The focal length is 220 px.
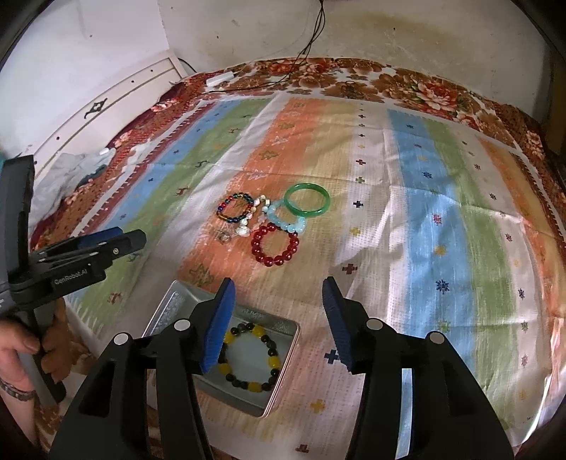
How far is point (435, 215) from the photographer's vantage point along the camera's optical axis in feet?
0.972

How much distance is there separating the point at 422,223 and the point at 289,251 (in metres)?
0.215

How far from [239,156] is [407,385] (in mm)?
499

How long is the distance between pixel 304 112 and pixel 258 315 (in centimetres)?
56.1

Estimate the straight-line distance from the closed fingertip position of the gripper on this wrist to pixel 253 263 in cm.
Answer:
16.9

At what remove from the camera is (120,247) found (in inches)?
5.75

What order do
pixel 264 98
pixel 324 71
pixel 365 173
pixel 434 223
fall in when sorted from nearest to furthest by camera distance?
pixel 434 223 < pixel 365 173 < pixel 264 98 < pixel 324 71

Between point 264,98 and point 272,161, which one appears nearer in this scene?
point 272,161

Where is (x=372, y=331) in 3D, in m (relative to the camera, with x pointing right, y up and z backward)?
(0.035, -0.038, -0.073)

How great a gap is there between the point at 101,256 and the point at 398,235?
1.134 feet

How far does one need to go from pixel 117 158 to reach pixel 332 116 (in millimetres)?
728

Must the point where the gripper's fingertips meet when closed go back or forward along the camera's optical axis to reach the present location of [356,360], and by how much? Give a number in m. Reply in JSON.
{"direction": "back", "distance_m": 0.065}

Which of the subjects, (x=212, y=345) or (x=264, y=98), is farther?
(x=264, y=98)

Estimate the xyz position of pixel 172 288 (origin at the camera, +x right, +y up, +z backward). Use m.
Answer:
(-0.116, -0.060, -0.205)

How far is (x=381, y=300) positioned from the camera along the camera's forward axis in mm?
231

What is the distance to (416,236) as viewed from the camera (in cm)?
28.2

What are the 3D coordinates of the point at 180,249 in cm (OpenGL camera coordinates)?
(-15.9, -2.7, -31.4)

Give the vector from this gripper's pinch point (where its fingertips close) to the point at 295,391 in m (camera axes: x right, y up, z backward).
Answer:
(0.013, -0.129, -0.053)

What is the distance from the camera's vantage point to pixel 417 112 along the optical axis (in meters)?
0.540

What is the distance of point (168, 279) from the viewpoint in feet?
0.930

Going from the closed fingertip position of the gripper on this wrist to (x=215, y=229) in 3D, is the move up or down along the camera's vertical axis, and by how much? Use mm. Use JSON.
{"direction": "up", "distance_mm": 41}

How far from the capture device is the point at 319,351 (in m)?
0.208

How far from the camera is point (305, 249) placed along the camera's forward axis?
29.7 cm

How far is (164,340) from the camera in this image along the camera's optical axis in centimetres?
6.5

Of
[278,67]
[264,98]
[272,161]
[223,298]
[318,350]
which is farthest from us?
[278,67]

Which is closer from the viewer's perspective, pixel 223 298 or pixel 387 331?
pixel 387 331

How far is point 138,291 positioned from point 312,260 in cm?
26.7
